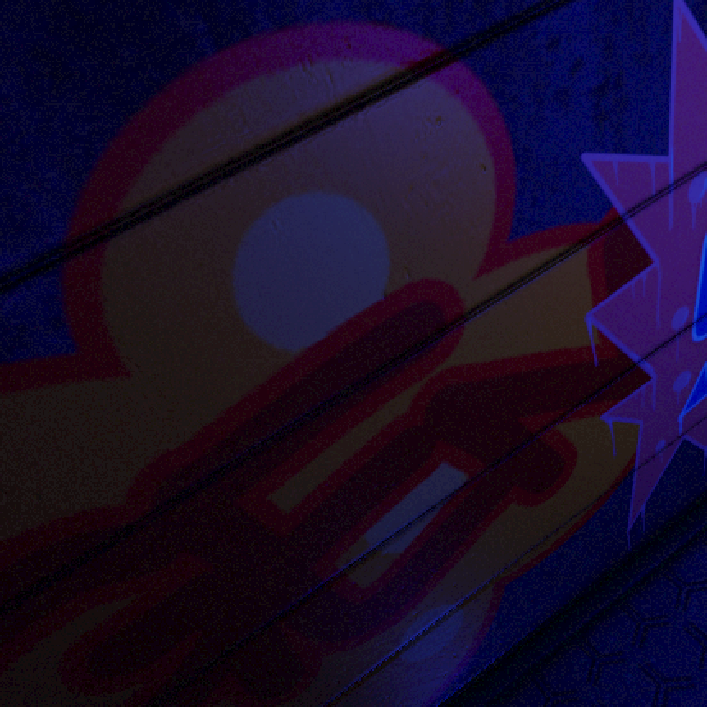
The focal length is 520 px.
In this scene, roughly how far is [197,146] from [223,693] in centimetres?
233

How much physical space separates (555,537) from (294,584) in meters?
1.71

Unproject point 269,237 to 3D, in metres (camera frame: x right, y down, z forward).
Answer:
(-0.25, -0.35, 1.64)

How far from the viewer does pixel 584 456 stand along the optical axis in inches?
113

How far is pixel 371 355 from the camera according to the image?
1975 mm

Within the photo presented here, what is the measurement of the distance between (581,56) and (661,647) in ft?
11.5

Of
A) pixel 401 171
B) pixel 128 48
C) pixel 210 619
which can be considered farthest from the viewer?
pixel 210 619

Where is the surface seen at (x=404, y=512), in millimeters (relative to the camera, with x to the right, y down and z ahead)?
(244, 753, 2413)

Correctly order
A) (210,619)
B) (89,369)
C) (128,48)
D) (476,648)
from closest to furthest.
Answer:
(128,48)
(89,369)
(210,619)
(476,648)

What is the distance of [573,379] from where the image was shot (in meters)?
2.54

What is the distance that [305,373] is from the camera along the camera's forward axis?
1.89 meters

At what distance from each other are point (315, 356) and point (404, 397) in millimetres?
456

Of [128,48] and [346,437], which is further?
[346,437]

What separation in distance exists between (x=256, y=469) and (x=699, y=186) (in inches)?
91.2

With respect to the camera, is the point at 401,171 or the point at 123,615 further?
the point at 123,615

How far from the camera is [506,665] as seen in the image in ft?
11.3

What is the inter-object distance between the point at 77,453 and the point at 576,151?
2.03 meters

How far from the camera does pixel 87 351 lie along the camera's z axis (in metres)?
1.56

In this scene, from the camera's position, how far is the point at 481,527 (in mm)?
2724

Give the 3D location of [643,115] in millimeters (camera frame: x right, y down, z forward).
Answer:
(1144, -928, 2056)

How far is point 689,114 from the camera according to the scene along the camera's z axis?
215cm

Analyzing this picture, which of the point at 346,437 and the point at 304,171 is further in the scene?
the point at 346,437

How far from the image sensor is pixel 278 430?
1.94m
